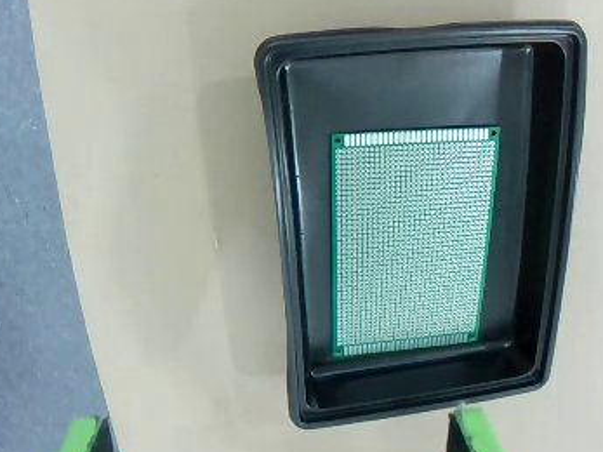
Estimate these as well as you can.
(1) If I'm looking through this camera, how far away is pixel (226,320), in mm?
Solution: 310 millimeters.
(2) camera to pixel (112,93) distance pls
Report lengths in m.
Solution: 0.256 meters.
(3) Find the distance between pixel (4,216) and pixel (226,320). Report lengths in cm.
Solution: 101.2 centimeters.
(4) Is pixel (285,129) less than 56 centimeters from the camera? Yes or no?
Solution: Yes.
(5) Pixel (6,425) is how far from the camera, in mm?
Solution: 1381 millimeters.
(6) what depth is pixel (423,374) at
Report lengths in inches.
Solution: 12.6 inches.
